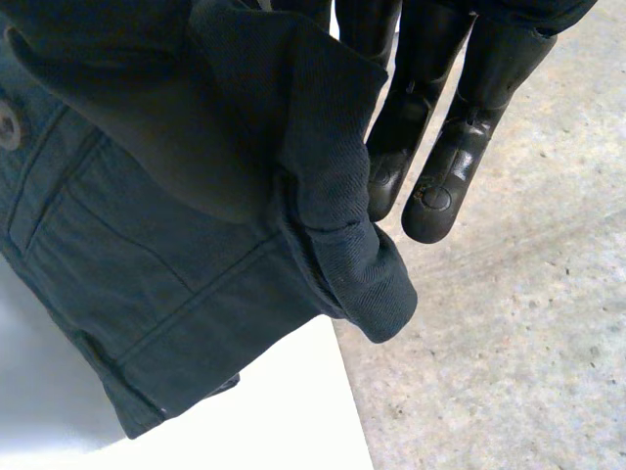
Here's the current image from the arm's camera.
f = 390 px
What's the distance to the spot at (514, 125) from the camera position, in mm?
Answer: 748 mm
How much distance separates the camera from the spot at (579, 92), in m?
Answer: 0.715 m
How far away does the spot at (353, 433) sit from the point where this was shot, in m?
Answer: 0.652 m
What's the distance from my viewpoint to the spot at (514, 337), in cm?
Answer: 64.7 cm
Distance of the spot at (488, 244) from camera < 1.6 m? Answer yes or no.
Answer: yes
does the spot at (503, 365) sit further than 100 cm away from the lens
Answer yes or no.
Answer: no
